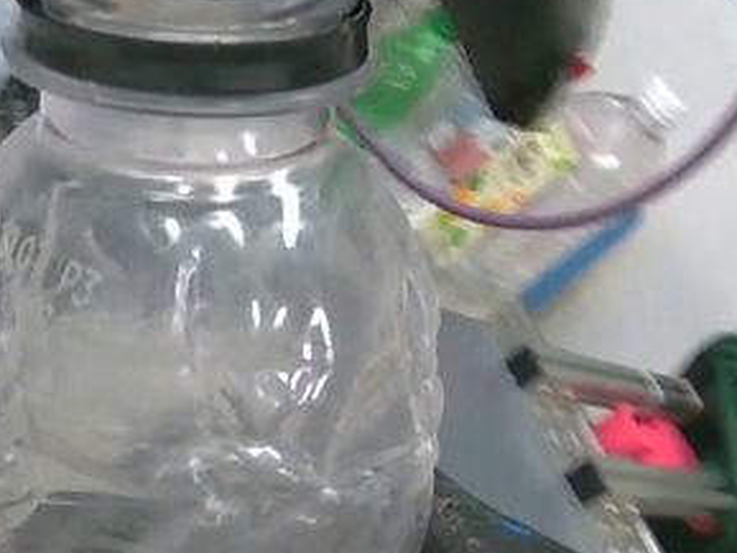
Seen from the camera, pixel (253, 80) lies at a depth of 7.6 centimetres.
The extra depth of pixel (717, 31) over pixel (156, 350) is 241.8 centimetres.
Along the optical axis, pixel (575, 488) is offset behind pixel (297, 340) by 70.4 centimetres.
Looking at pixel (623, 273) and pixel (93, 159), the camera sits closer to pixel (93, 159).
